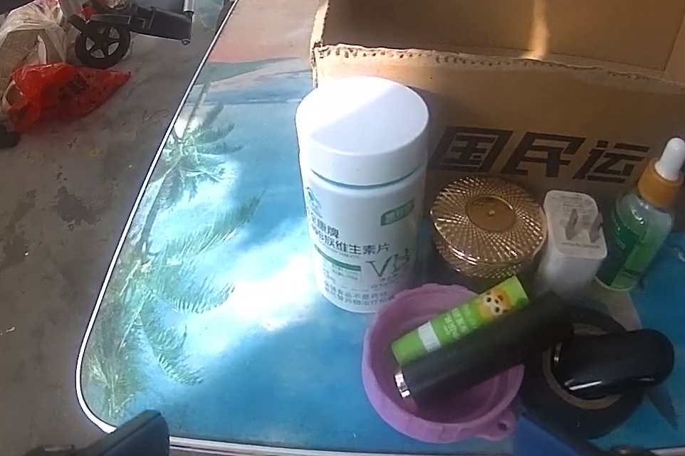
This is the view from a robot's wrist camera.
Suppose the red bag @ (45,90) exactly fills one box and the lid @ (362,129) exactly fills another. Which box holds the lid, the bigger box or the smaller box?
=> The smaller box
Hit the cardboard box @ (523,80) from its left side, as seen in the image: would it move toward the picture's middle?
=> No
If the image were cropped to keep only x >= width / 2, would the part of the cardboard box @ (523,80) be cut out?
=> No
